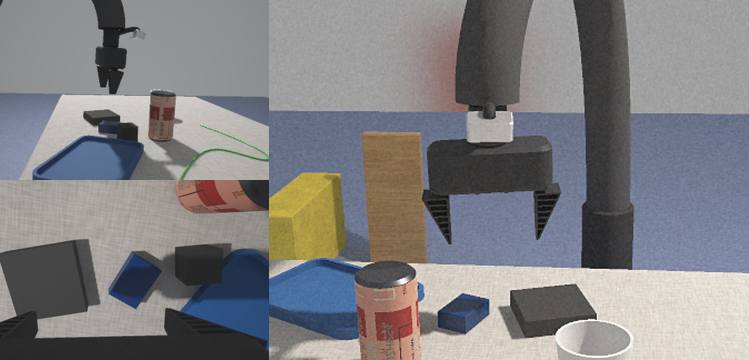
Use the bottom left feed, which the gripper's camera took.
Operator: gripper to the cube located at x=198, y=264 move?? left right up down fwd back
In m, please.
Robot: To get to the cube located at x=198, y=264: 0.109 m right, 0.031 m up and 0.066 m forward.
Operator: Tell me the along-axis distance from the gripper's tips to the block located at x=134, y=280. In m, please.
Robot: Around 0.085 m forward.
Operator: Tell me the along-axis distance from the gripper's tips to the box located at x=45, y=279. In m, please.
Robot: 0.087 m along the approach axis.
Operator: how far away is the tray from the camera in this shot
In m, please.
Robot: Somewhere near 0.273 m.
